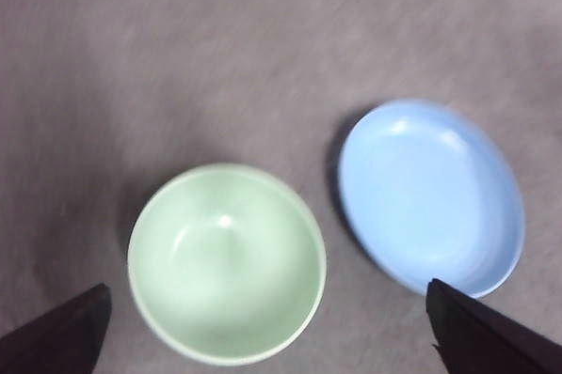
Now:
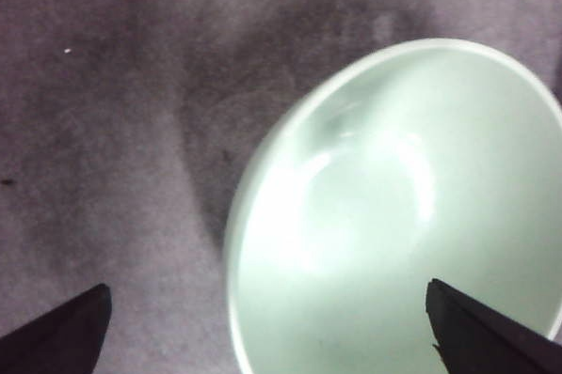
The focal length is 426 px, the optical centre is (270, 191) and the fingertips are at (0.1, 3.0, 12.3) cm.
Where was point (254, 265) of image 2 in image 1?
[159, 292]
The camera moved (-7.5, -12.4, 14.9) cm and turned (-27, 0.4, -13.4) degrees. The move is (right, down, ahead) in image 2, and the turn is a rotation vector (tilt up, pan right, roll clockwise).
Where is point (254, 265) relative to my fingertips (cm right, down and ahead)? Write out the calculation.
In image 1: (159, 292)
Lens distortion: small
Corrected for the turn = (159, 292) rotated by (27, -0.4, 13.4) degrees = (157, 59)
Shift in y = 59 − 265 = -206 px
Pixels from centre = 59 − 191 = -132 px
Depth = (focal length × move down − pixels from centre × move ahead) ÷ shift = (426 × (-12.4) − (-132) × 14.9) ÷ (-206) = (-5282.4 − (-1966.8)) ÷ (-206) = -3315.6 ÷ (-206) = 16.1 cm
Right of the camera = (x − centre x) × depth ÷ focal length = (254 − 270) × 16.1 ÷ 426 = -0.6 cm
Down from the camera = (y − centre y) × depth ÷ focal length = (265 − 191) × 16.1 ÷ 426 = 2.8 cm
From the fingertips = (right, down, depth) − fingertips = (-0.6, 2.8, 16.1) − (0.1, 3.0, 12.3) = (-0.7, -0.2, 3.8) cm
Between the fingers? no
